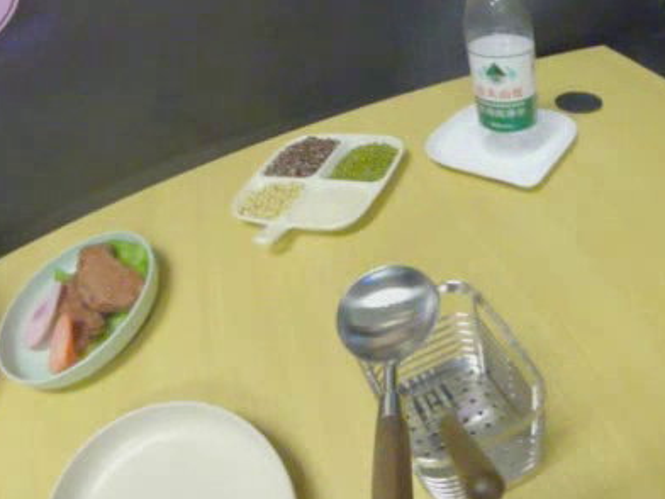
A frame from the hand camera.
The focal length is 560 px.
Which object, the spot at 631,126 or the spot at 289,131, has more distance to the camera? spot at 289,131
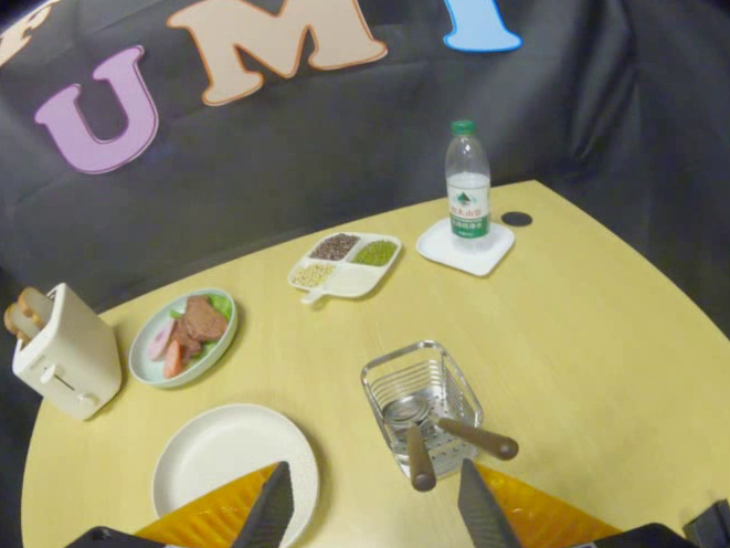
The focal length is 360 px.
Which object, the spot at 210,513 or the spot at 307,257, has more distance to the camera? spot at 307,257
